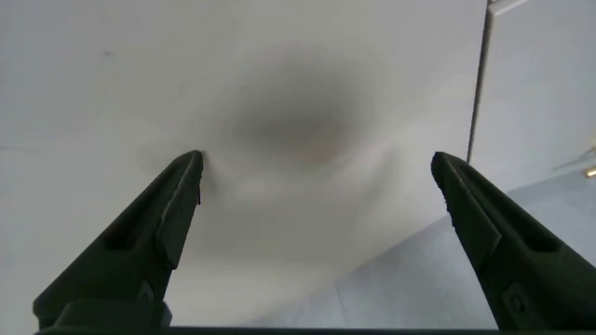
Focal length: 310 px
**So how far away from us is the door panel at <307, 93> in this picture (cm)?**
17.5

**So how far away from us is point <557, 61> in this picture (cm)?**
21.3

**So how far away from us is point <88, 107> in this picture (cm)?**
14.2

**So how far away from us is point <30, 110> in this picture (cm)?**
13.6

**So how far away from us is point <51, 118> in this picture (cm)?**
14.2

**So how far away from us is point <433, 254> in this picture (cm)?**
59.9

